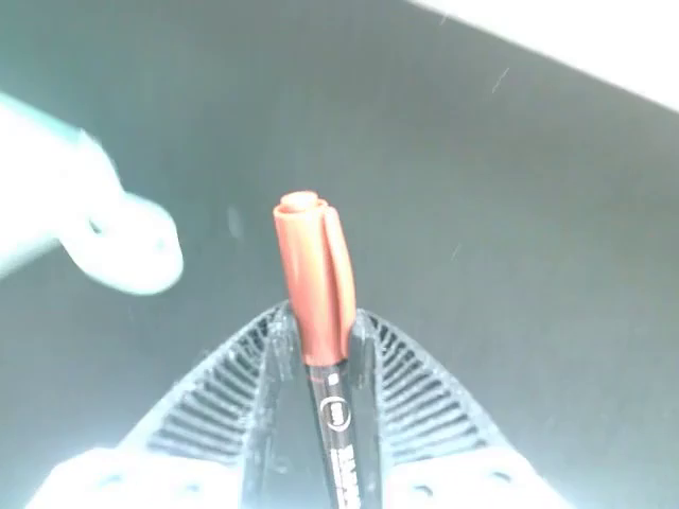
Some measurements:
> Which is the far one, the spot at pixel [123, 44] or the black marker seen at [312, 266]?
The spot at pixel [123, 44] sits farther back.
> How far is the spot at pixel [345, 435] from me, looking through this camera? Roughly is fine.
I'd estimate 15 cm.
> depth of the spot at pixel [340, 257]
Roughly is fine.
About 14 cm from the camera.
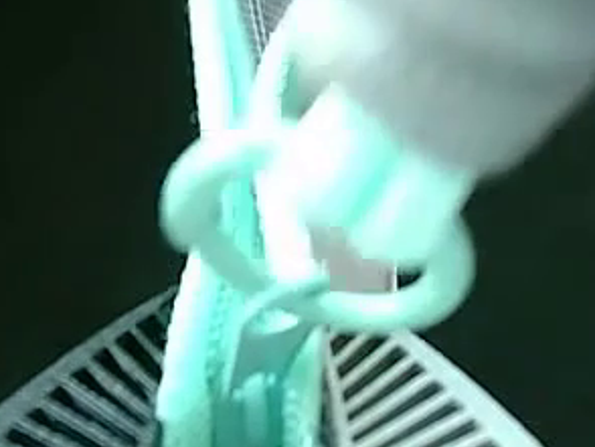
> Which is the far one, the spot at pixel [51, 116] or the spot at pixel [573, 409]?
The spot at pixel [51, 116] sits farther back.
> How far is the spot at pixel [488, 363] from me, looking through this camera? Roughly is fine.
I'd estimate 34 cm.
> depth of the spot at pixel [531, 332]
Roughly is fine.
About 34 cm from the camera.
